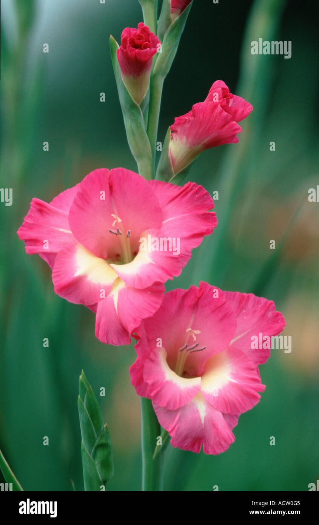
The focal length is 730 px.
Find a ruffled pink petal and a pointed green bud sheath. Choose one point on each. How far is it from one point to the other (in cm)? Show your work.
Ruffled pink petal: pixel (171, 234), depth ≈ 33.7 cm
Pointed green bud sheath: pixel (133, 119), depth ≈ 36.3 cm
Offset across the image ≈ 6.1 cm
Depth offset = 36.3 - 33.7 = 2.6 cm
Straight-line distance = √(offset across the image² + depth offset²) = √(6.1² + 2.6²) = 6.6 cm
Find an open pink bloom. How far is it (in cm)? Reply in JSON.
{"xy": [115, 245], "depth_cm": 35.8}
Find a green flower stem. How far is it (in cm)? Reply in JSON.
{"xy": [154, 113], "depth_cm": 37.4}
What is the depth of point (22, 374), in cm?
44.9
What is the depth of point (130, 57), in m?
0.339
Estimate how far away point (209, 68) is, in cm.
45.6
